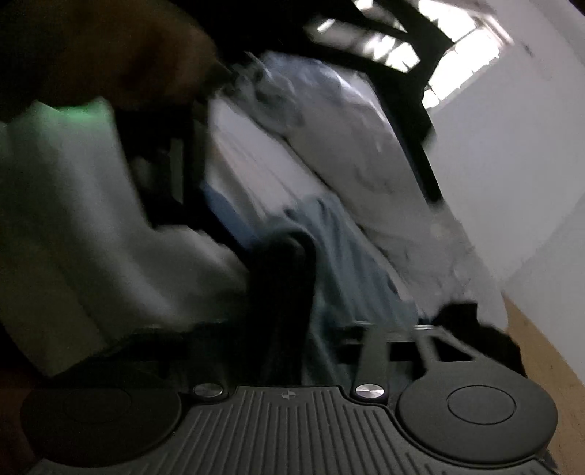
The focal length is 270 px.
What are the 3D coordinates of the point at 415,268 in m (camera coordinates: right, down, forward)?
(0.400, 0.070, 0.811)

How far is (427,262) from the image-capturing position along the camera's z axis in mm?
810

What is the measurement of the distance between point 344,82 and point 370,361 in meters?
0.929

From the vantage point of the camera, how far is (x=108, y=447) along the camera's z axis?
3.3 centimetres

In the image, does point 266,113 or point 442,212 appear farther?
point 442,212

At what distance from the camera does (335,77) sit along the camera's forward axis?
2.478 feet

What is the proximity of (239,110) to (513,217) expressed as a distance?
1.550 meters

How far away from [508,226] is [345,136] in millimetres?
1225

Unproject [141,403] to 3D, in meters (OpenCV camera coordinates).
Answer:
(-0.034, 0.036, 0.048)

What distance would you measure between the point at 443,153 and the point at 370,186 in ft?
2.732

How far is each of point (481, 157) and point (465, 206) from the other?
0.986ft

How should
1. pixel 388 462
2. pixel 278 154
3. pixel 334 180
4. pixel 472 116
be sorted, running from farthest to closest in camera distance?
pixel 472 116 > pixel 334 180 > pixel 278 154 > pixel 388 462

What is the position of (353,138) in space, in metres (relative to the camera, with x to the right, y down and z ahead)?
(0.178, -0.307, 0.721)

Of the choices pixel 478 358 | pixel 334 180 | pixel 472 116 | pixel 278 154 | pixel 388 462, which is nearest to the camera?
pixel 388 462

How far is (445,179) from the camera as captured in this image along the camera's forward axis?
1263 mm

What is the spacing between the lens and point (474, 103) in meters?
1.118

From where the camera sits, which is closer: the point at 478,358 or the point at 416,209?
the point at 478,358

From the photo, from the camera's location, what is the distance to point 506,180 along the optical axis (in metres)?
1.161

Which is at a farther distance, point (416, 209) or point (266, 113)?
point (416, 209)

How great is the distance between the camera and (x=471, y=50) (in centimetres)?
107.8

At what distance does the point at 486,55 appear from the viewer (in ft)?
3.433

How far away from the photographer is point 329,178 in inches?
28.52

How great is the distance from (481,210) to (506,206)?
0.596ft
